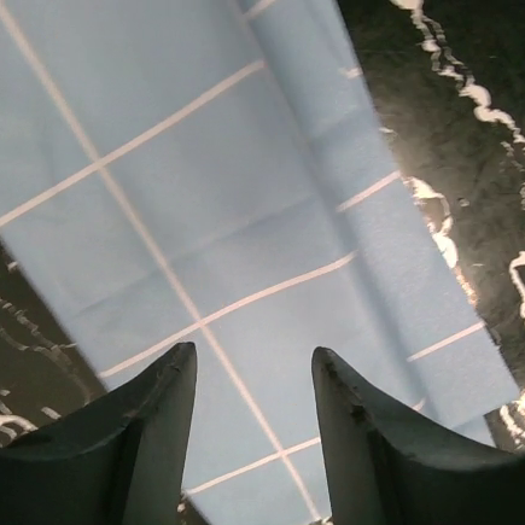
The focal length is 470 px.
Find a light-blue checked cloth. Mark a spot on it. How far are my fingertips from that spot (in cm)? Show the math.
Where the fingertips would meet: pixel (254, 355), depth ≈ 14.9 cm
Light-blue checked cloth: pixel (175, 181), depth ≈ 20.5 cm
Ahead = object depth - fingertip depth = 20.5 - 14.9 = 5.6 cm
Right of the fingertips ≈ -3.5 cm
Down from the fingertips ≈ -6.8 cm
Distance = √(ahead² + right² + down²) = √(5.6² + (-3.5)² + (-6.8)²) = 9.5 cm
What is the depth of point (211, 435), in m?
0.255
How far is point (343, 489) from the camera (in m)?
0.104
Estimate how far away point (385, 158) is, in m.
0.195
